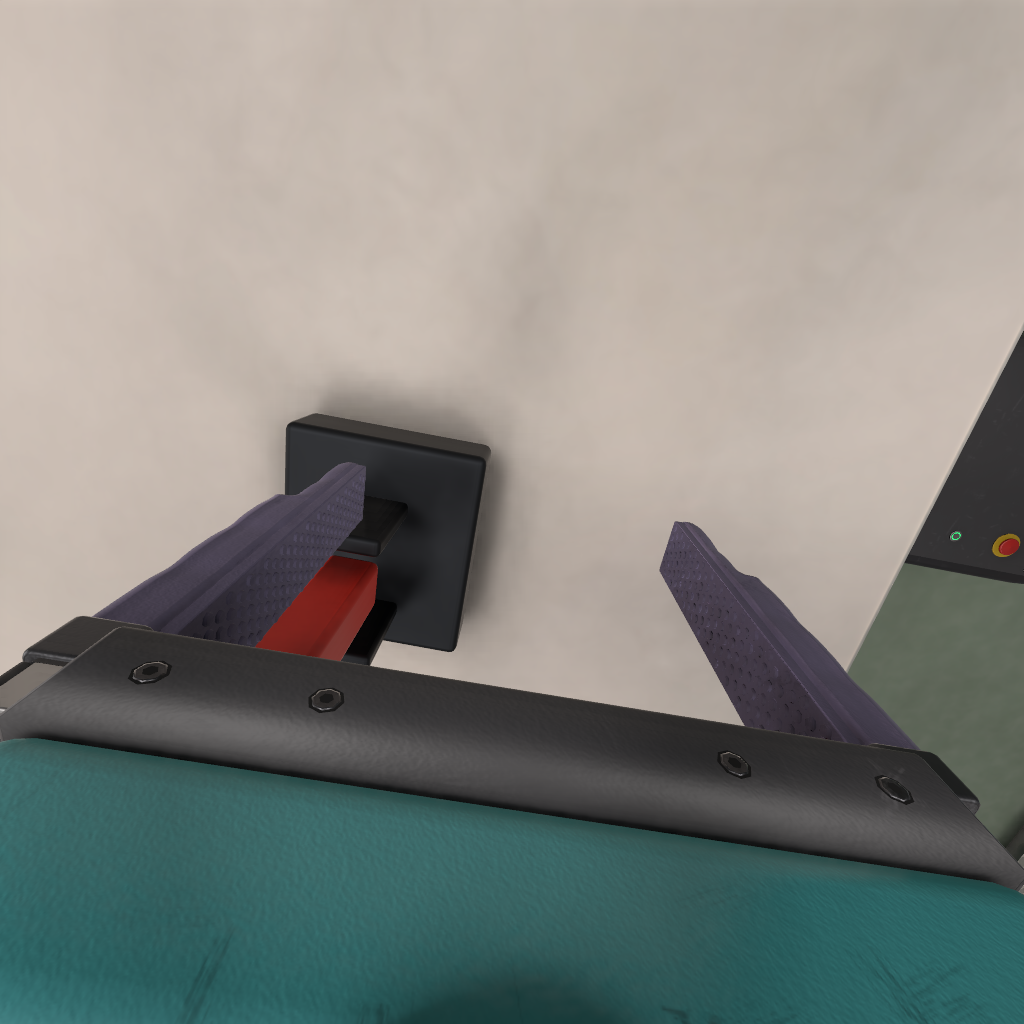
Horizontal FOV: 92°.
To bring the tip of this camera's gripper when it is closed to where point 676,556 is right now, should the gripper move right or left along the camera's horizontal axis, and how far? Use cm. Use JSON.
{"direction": "right", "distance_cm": 6.4}

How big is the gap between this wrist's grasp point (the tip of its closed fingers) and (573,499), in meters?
0.133

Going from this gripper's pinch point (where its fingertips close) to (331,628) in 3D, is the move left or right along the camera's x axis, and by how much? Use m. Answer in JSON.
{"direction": "left", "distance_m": 0.079}

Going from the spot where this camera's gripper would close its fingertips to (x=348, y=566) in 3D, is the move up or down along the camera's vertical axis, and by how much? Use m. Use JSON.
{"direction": "down", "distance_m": 0.025}

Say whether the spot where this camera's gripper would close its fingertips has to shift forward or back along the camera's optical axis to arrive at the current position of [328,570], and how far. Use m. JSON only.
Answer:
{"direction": "forward", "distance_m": 0.041}

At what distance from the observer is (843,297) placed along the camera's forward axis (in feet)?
0.933

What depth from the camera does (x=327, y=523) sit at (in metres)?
0.165

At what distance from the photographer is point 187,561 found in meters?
0.113

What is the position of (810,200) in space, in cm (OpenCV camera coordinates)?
(16.3, -17.0, 26.9)

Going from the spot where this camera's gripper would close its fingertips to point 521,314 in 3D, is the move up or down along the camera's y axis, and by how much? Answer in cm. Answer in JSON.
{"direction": "up", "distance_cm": 12.2}

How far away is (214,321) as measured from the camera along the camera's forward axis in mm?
306

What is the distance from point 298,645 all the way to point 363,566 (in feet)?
0.229

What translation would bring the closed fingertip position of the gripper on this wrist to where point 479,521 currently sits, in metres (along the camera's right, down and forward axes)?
(-0.024, 0.003, 0.125)

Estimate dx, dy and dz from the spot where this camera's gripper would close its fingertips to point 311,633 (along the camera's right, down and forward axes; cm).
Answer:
(-8.4, 4.6, -0.6)

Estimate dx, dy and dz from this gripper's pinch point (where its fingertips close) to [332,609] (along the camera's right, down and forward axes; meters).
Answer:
(-0.082, 0.040, 0.011)

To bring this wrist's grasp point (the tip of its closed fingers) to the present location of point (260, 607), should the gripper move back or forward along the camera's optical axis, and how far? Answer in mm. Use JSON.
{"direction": "back", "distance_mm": 85}

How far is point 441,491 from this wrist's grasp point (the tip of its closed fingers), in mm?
99

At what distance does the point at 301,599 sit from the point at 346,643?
29mm

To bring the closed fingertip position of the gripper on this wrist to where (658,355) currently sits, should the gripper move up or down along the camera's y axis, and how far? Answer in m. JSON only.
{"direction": "up", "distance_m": 0.098}

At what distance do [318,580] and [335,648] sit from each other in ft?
0.132
